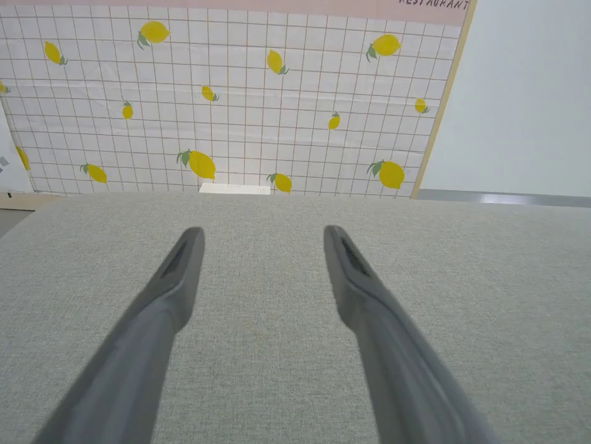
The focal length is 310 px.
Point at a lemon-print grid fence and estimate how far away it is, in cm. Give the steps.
Position in the image: (266, 130)
Opposite edges: (2, 99), (439, 103)
Size in pixels = √((439 - 2)² + (103 - 99)²) = 437 px
Physical size ≈ 124.2 cm
Distance from the camera = focal length × physical size / size in pixels = 310 × 124.2 / 437 = 88.1 cm
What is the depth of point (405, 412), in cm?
6.3
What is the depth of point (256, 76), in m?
0.827
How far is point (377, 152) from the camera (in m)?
0.920
